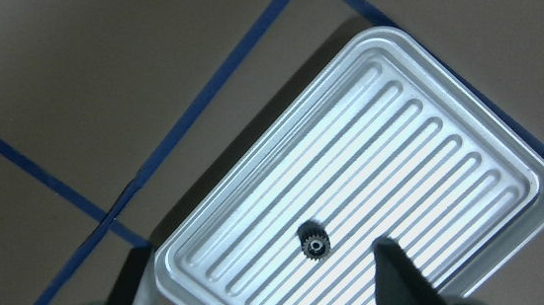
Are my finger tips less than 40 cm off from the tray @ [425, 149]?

yes

